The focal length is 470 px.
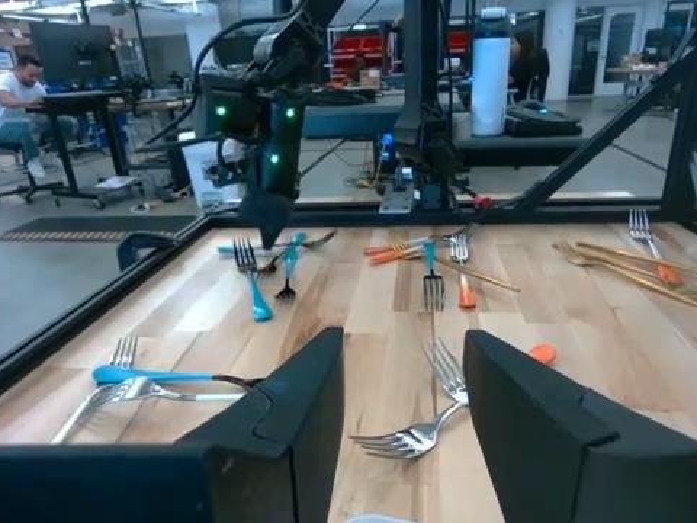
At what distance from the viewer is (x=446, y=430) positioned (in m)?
0.325

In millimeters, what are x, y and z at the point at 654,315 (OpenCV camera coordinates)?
(297, 53, 444)

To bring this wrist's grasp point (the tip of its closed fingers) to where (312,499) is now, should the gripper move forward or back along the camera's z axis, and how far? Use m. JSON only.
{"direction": "back", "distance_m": 0.037}

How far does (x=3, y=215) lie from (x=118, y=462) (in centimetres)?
509.3

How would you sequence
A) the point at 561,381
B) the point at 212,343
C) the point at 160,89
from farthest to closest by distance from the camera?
the point at 160,89
the point at 212,343
the point at 561,381

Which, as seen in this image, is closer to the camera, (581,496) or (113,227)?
(581,496)

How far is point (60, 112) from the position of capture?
149.52 inches

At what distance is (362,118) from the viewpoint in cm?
110.0

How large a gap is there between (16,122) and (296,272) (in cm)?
435.8

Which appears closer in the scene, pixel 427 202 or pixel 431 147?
pixel 431 147

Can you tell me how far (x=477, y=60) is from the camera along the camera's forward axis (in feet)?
3.462

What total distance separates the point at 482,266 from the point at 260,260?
0.963ft

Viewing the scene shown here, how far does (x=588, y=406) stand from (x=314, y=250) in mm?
608

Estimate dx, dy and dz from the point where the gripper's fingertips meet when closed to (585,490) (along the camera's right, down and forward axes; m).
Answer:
(0.017, 0.009, -0.051)

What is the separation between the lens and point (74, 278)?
9.222ft

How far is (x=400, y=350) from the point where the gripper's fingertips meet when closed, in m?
0.318

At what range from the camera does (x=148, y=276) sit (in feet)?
1.998

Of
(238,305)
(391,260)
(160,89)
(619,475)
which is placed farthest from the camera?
(160,89)

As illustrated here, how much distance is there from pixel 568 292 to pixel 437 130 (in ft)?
1.020

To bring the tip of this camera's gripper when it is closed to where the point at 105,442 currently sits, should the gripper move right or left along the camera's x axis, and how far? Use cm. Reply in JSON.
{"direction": "left", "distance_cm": 18.7}

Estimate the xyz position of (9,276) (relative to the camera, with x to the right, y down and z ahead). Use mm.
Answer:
(-2057, 93, 2893)

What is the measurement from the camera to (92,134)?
480.3cm

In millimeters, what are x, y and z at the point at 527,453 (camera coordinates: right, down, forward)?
(29, 31, 73)

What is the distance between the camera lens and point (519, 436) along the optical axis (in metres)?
0.077

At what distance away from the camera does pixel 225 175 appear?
586 millimetres

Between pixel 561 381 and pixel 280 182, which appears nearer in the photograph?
pixel 561 381
